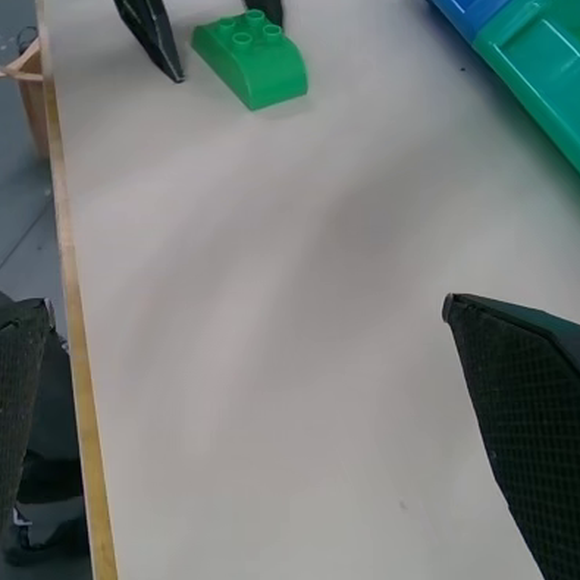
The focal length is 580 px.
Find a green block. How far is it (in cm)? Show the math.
Pixel: (247, 49)
Edges: (226, 82), (282, 32)
Size in pixels = sqrt((282 - 226)**2 + (82 - 32)**2) = 75 px
Actual size ~ 3.3 cm
Depth = focal length * actual size / size in pixels = 580 * 3.3 / 75 = 25.5 cm
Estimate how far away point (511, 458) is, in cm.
8.3
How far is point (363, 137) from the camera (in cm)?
24.8
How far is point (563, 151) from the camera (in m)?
0.219
